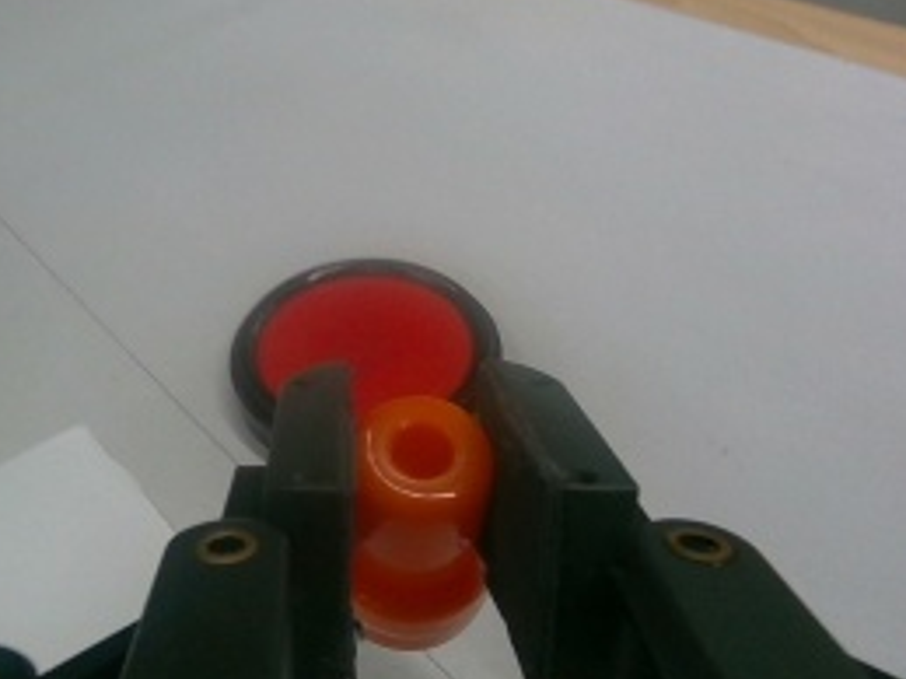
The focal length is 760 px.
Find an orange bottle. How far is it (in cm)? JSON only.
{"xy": [425, 456], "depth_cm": 9.7}
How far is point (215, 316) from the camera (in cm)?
22.4
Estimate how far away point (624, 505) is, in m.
0.074
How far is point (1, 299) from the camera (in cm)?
23.7
